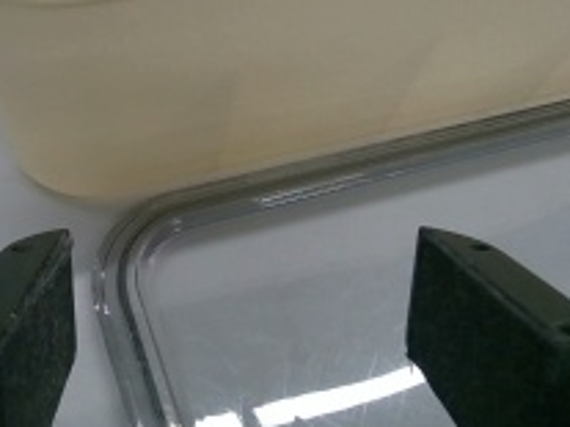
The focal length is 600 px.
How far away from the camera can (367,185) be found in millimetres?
194

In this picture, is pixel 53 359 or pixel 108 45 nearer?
pixel 53 359

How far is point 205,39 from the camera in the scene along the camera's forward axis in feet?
0.425

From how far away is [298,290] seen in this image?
16.8 cm

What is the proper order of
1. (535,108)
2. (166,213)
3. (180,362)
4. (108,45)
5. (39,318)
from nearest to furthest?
(39,318) → (108,45) → (180,362) → (166,213) → (535,108)

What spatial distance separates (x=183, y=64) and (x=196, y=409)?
3.23 inches

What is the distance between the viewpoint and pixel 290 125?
0.171 m

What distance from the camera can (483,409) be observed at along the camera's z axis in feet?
0.281

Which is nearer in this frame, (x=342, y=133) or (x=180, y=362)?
(x=180, y=362)

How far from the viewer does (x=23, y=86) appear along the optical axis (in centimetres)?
12.6

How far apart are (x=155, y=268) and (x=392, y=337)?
0.067 metres

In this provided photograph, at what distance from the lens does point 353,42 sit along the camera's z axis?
0.498 feet

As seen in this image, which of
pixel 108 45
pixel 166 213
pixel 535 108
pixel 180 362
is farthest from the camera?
pixel 535 108

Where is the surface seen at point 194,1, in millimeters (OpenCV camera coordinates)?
(-18, -42, 120)

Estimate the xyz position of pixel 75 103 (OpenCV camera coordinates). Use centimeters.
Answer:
(-4.8, -2.5, 13.2)

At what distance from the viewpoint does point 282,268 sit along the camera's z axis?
17.1 cm

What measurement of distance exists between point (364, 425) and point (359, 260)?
47 mm

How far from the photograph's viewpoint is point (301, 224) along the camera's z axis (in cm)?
18.1

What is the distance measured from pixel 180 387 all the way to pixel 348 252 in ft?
0.208

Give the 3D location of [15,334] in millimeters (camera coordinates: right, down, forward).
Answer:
(-32, 14, 66)

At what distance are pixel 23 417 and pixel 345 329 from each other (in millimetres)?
108

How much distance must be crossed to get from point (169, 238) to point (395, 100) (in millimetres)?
77

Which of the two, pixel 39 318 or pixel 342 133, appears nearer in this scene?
pixel 39 318
